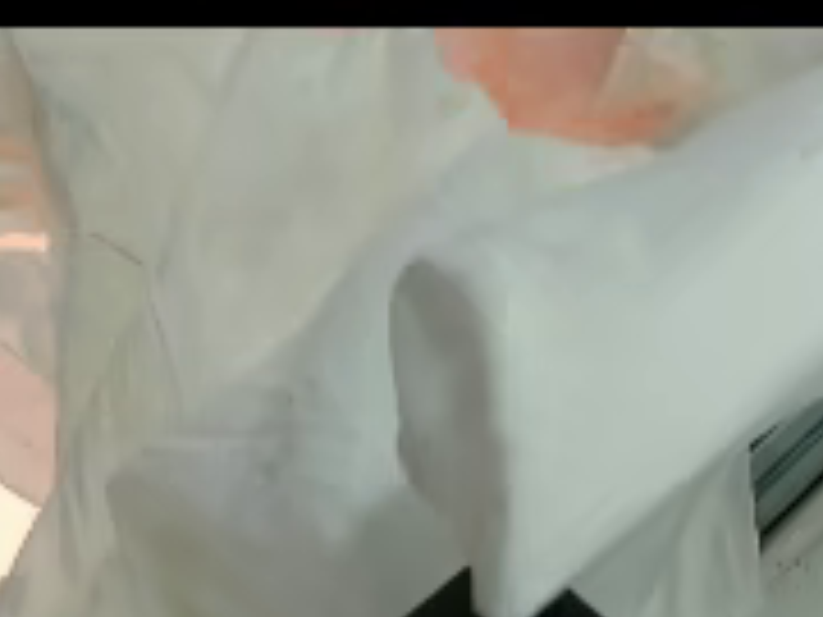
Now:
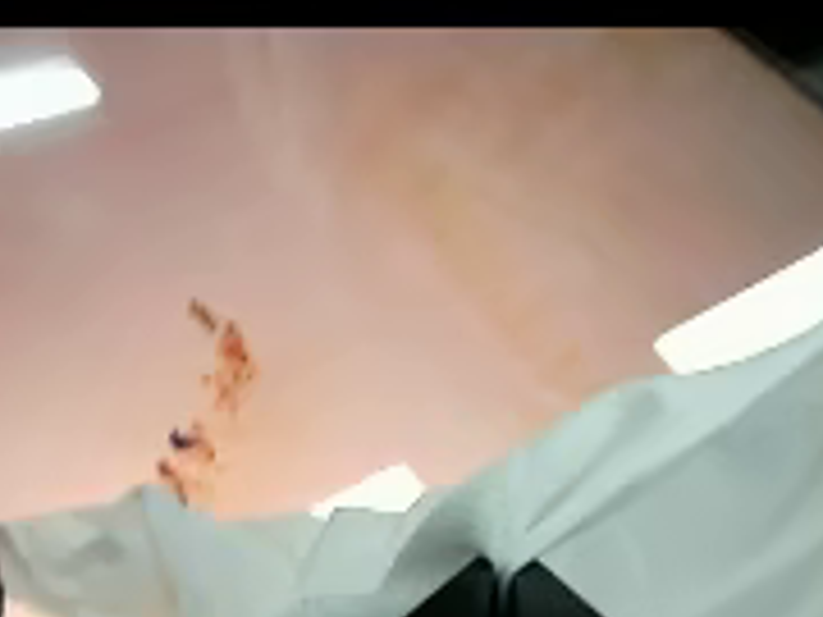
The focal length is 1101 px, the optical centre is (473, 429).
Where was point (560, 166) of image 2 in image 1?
out of view
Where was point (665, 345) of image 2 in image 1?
out of view
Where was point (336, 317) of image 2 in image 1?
out of view
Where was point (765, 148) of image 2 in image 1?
out of view
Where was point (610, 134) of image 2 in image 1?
out of view
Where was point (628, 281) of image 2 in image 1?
out of view
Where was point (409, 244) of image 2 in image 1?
out of view
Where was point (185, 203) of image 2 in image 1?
out of view
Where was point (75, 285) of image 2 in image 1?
out of view
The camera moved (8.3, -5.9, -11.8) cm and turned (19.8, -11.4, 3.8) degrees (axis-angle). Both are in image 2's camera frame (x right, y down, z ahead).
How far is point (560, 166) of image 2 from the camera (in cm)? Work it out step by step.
Same point in image 1: out of view, so can't triangulate
Depth ≈ 91.2 cm
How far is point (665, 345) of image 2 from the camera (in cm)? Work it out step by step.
Same point in image 1: out of view, so can't triangulate
Depth ≈ 81.0 cm
